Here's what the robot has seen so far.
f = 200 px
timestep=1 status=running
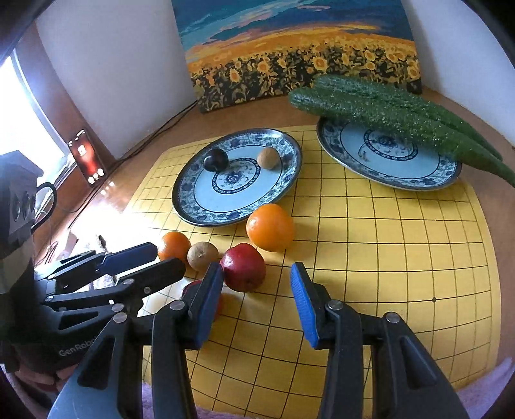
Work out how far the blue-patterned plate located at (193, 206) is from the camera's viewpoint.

200 millimeters

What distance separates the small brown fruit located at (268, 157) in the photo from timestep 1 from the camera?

187 millimeters

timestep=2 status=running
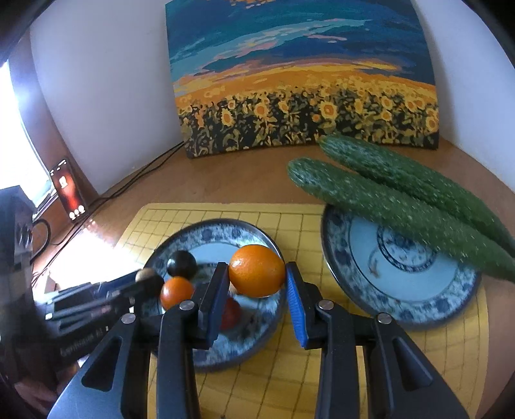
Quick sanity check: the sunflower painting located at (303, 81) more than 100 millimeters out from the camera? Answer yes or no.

yes

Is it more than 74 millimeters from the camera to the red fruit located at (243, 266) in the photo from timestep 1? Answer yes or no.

yes

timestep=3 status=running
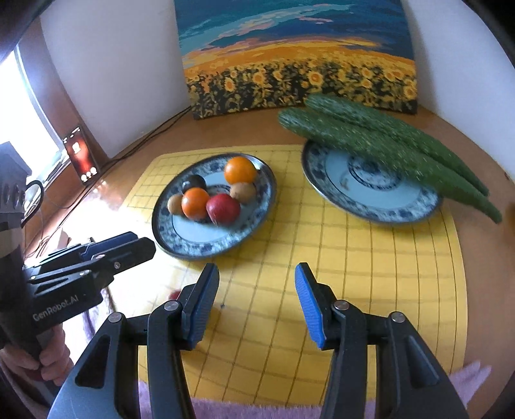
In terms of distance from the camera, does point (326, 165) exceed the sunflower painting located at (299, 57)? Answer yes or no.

no

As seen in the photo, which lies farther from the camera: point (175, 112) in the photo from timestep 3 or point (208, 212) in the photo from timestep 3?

point (175, 112) in the photo from timestep 3

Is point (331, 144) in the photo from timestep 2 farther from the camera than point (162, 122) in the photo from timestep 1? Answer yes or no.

no

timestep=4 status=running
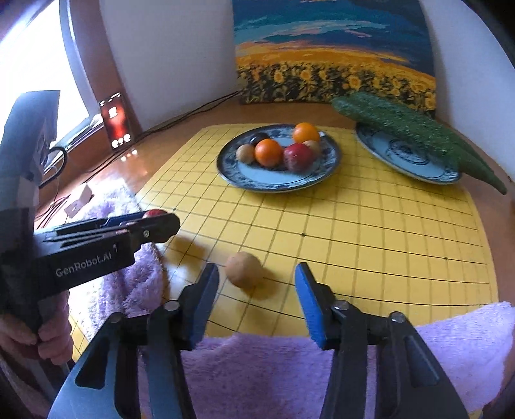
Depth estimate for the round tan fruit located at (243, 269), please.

125 millimeters

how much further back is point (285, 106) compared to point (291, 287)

243 millimeters

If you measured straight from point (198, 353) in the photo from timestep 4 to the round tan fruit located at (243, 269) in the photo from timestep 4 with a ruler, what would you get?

61 millimeters

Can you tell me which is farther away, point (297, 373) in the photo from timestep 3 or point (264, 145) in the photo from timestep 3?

point (264, 145) in the photo from timestep 3

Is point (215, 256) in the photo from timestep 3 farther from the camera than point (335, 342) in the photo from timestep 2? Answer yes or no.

yes

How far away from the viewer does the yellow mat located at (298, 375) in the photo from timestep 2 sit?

102 millimeters

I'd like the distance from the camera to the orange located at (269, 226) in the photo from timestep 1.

131 millimeters

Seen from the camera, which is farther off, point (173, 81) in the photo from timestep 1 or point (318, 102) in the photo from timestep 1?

point (173, 81) in the photo from timestep 1

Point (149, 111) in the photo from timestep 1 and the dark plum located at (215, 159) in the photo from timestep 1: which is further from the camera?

point (149, 111) in the photo from timestep 1

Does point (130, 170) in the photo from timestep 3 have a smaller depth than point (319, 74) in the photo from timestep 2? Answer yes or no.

no

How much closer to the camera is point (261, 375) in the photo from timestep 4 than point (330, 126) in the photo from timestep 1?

122 millimeters

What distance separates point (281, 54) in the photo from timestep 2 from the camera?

237 millimeters

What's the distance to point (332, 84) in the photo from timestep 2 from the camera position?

242 millimeters

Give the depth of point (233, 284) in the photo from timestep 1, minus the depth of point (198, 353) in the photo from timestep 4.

34 millimeters

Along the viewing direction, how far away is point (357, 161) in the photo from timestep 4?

215 millimeters

